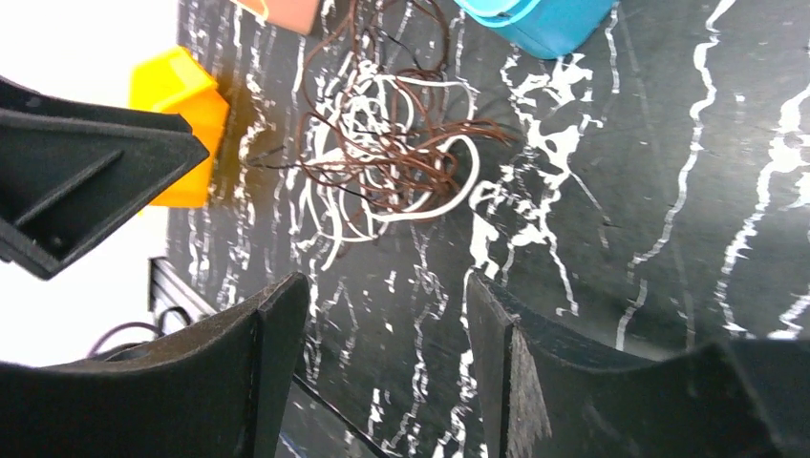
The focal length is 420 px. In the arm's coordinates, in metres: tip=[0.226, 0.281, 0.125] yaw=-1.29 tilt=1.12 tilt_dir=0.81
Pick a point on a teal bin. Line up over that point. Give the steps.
Teal bin: at (546, 26)
Where the gripper would land: (535, 266)
Gap right in the picture: about 0.027 m
Gap up in the picture: about 0.110 m
Picture right, in the arm's axes = (cos(yaw), sin(yaw)) = (cos(-1.29), sin(-1.29)) = (0.277, -0.961)
Picture up, in the arm's axes = (-sin(yaw), cos(yaw)) = (0.961, 0.277)
Move = gap right * picture right + gap up * picture up = 0.027 * (0.277, -0.961) + 0.110 * (0.961, 0.277) = (0.113, 0.005) m
Target = tip + move = (0.226, 0.281) + (0.113, 0.005) = (0.339, 0.286) m
Distance to move = sqrt(0.113^2 + 0.005^2) = 0.113 m
Already lined up (within 0.02 m)? 0.113 >= 0.02, so no
